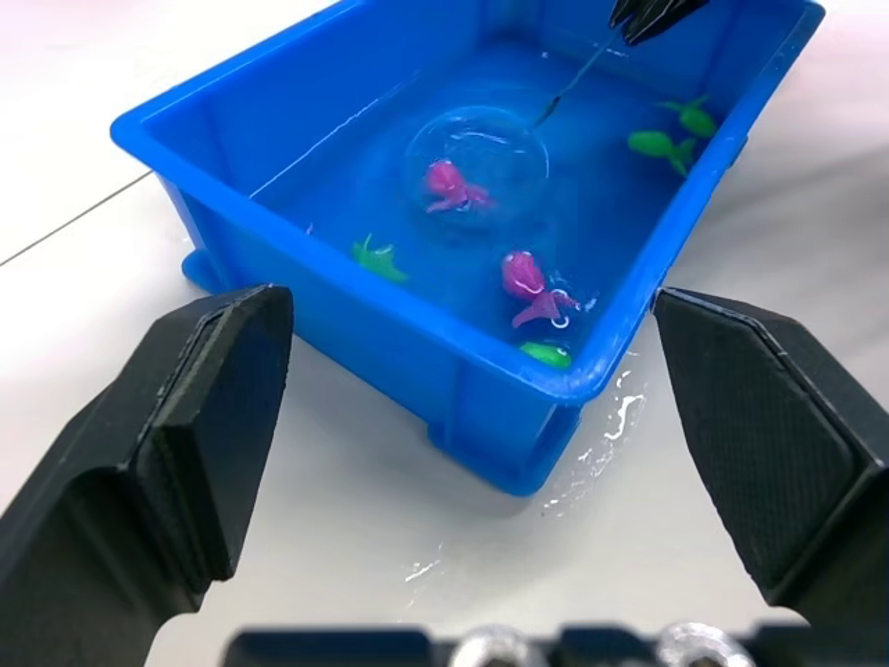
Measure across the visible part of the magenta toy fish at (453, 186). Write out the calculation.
True size ≈ 2.7 cm
Opposite edges: (428, 186), (481, 186)
Apparent size = 481 - 428 = 53 px
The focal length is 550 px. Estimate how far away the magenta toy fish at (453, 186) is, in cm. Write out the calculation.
Distance from the camera = focal length · true size / apparent size = 550 · 2.7 / 53 = 28.0 cm
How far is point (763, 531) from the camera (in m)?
0.069
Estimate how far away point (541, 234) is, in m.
0.268
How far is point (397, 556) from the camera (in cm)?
19.2
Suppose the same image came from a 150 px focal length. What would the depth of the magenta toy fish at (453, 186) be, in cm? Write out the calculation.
Distance from the camera = focal length · true size / apparent size = 150 · 2.7 / 53 = 7.6 cm
